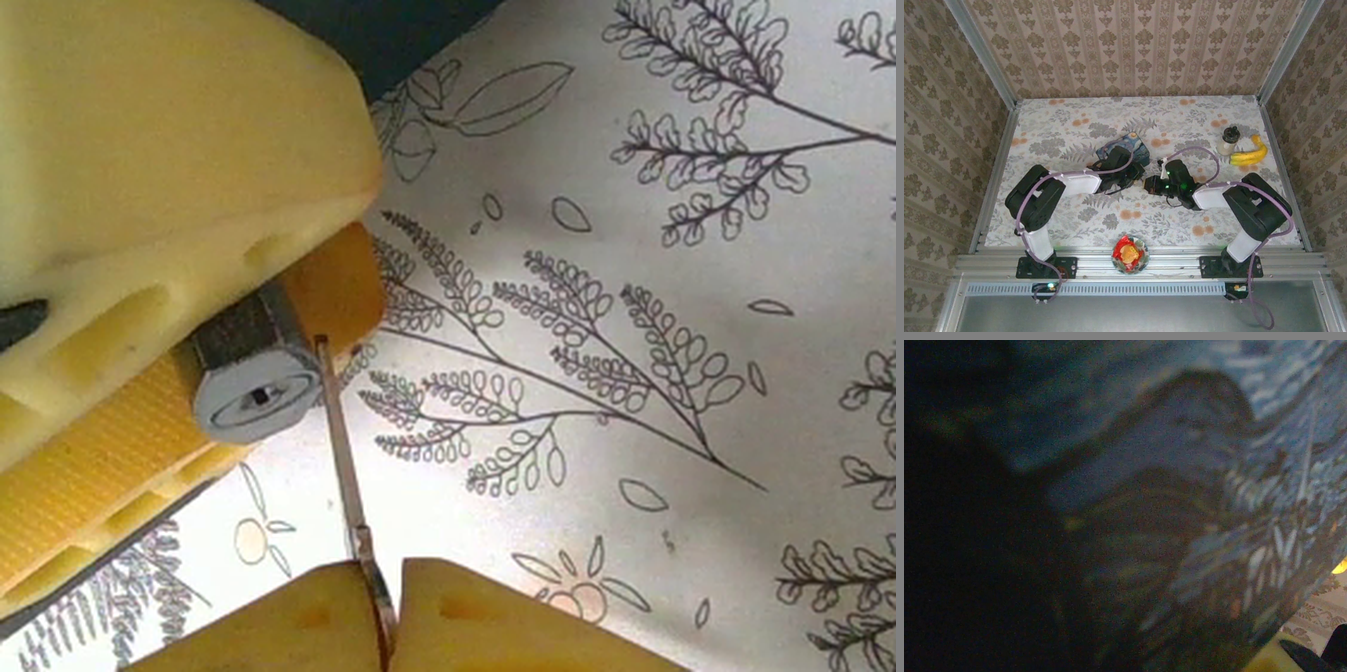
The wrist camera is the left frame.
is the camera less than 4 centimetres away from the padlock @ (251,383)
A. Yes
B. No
B.

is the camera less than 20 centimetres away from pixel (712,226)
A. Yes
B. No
A.

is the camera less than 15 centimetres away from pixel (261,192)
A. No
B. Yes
B.

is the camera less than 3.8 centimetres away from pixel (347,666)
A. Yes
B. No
B.

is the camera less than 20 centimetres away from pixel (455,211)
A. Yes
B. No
A.

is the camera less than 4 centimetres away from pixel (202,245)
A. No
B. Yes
A.

